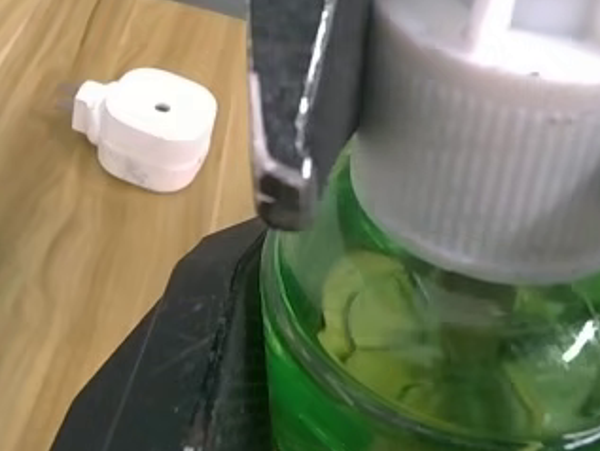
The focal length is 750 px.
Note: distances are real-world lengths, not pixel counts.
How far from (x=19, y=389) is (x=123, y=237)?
0.311 ft

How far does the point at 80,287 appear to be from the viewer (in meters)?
0.36

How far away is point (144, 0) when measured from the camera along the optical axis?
54.2 cm

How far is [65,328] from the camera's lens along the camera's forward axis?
0.35 meters

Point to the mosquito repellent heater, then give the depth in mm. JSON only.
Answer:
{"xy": [144, 129], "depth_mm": 387}

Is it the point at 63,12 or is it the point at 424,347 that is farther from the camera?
the point at 63,12

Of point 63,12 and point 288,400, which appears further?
point 63,12

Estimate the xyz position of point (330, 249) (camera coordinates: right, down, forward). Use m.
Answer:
(0.003, 0.002, 0.066)

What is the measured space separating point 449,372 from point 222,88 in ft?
1.47

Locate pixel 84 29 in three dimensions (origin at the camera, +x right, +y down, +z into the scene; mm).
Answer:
(-140, -129, 499)

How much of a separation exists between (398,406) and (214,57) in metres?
0.48

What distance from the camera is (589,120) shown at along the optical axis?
4.9 centimetres

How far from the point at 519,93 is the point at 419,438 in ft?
0.10

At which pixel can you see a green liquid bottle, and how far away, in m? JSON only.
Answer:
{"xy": [477, 370], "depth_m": 0.062}

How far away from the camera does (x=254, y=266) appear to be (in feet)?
0.26

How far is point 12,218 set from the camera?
1.240 ft

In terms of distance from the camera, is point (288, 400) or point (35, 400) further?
point (35, 400)

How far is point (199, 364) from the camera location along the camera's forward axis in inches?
2.61

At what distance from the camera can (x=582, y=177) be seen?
0.05 meters
